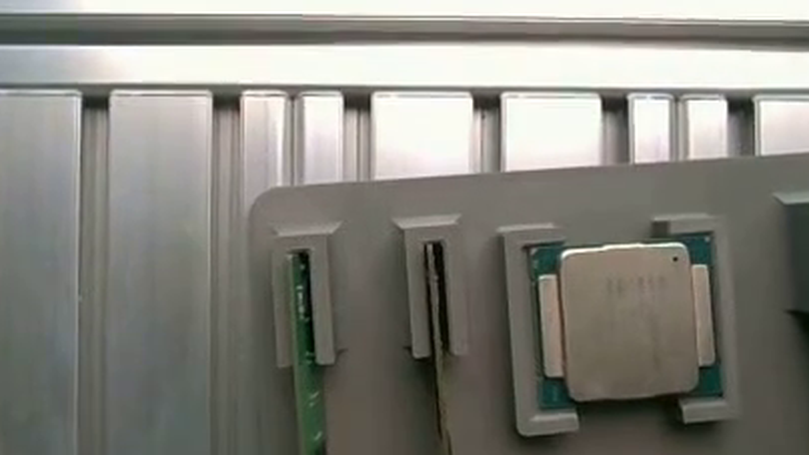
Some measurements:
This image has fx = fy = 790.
> Would you mind estimating how wide the square silver processor at (627, 293) is (centimetres)? Digits only.
3.7
